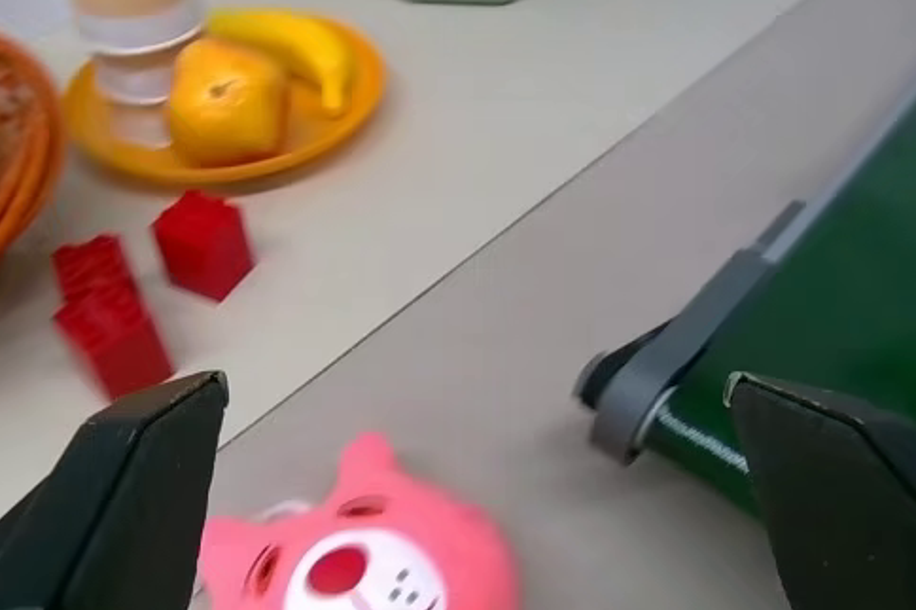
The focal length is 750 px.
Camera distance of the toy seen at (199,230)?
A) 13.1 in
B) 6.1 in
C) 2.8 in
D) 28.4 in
A)

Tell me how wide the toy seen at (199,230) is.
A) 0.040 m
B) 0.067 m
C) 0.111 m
A)

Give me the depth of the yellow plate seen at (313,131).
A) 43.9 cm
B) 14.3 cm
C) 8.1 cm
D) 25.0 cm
A)

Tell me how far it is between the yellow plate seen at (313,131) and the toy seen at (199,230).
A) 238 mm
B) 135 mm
B)

